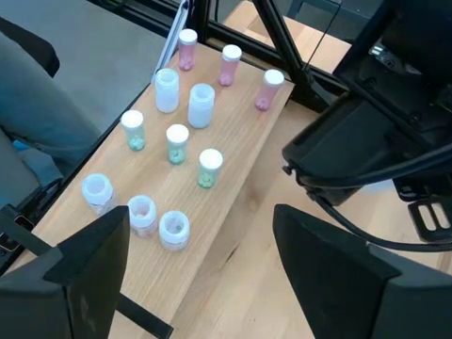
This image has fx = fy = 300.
Could you tell me the width of the white ribbed cap at pixel column 174, row 224 (centimeters)? Leave out the unit. 3.1
I'm trying to figure out if the bottle at pixel column 272, row 75 or the white ribbed cap at pixel column 174, row 224 is closer to the camera. Which? white ribbed cap
